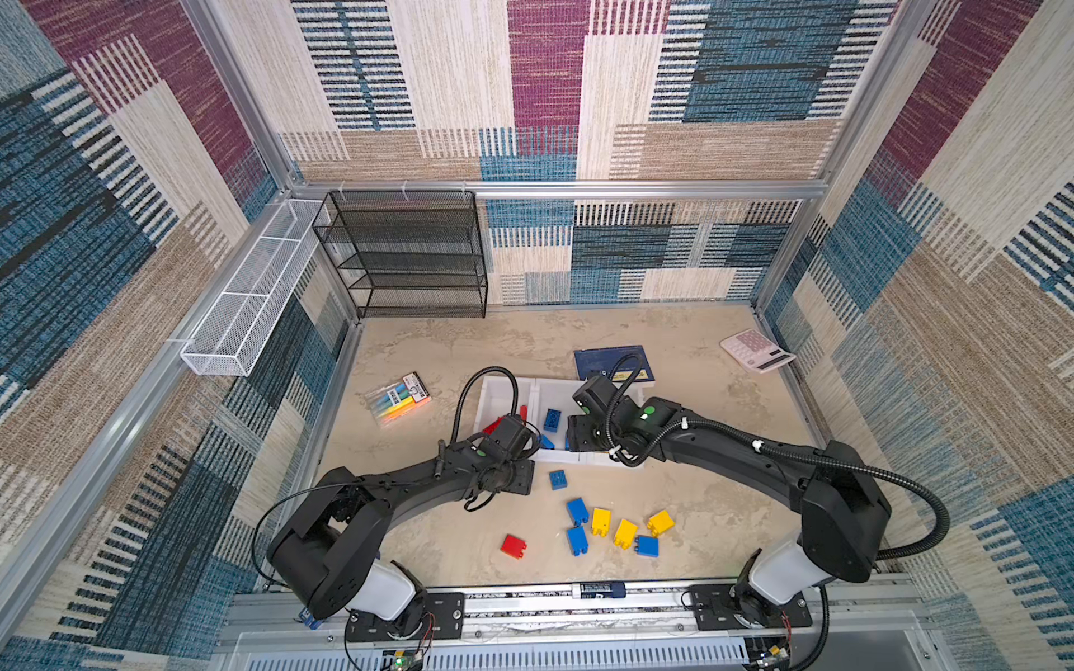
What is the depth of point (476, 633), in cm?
73.0
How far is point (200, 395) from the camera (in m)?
0.710
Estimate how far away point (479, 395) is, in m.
0.948
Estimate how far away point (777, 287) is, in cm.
118.6
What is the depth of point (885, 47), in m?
0.765
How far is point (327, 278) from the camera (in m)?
1.118
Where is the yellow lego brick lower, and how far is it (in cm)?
(626, 533), 81.6 cm
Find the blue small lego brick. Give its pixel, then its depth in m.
(558, 478), 0.890 m
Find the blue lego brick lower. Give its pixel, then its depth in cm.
(579, 544), 80.7 cm
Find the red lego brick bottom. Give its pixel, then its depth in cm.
(510, 544), 81.9 cm
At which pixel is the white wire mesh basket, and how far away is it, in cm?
(227, 336), 71.8 cm
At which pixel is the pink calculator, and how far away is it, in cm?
(762, 354), 108.8 cm
